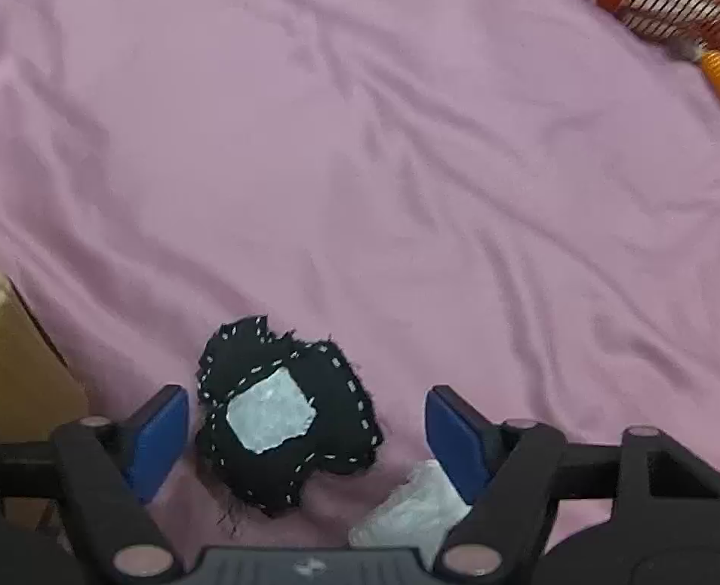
Distance of the bedsheet located at (354, 121) from the lens? In cm, please. Return JSON.
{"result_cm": 25.7}

Of pixel (516, 494) and pixel (343, 127), which is a longer way from the camera? Return JSON.
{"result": "pixel (343, 127)"}

distance camera pixel (145, 138)
In cm, please. Return JSON.
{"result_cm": 23.2}

What's the z-distance of pixel (146, 184) from the camera? In cm, please. Return JSON.
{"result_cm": 22.3}

Which lies at a shorter distance from the camera: pixel (713, 90) or pixel (432, 184)? Return JSON.
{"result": "pixel (432, 184)"}

